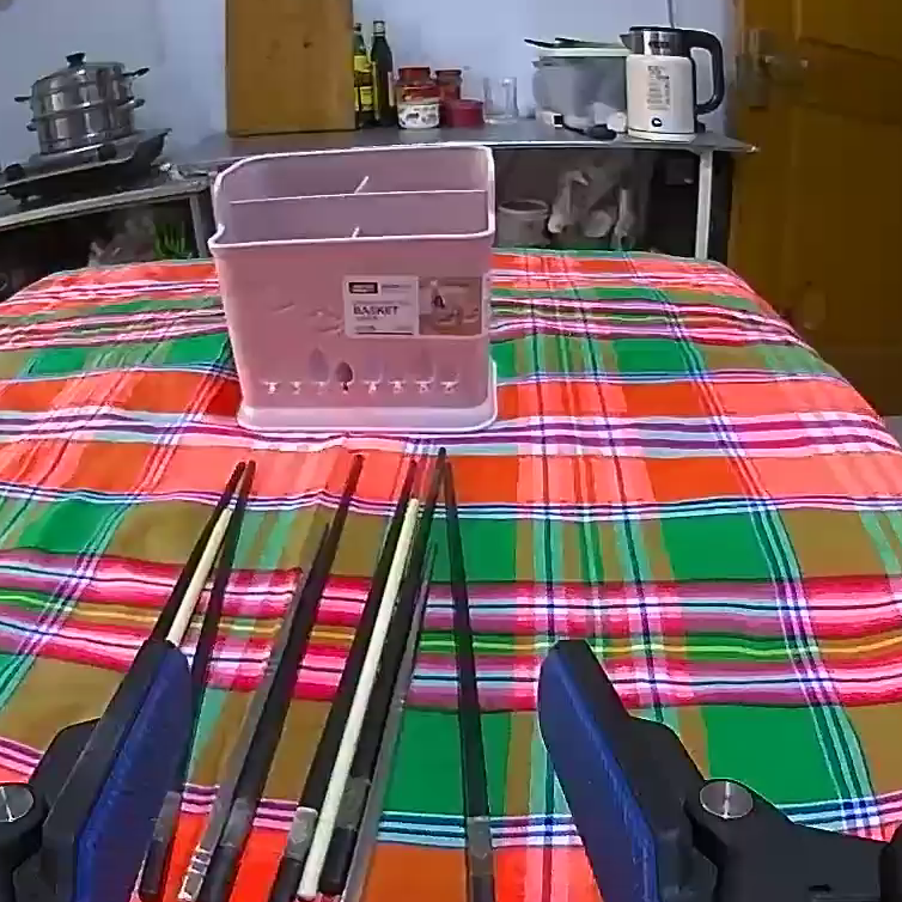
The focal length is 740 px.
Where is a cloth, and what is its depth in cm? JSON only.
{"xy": [678, 492], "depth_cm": 32.5}
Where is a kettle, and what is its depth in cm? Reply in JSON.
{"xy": [665, 97], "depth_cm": 122.9}
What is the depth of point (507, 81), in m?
1.61
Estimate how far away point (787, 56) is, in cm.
122.2
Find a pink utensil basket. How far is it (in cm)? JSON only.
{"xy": [353, 260], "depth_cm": 35.6}
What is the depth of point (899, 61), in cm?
118.4
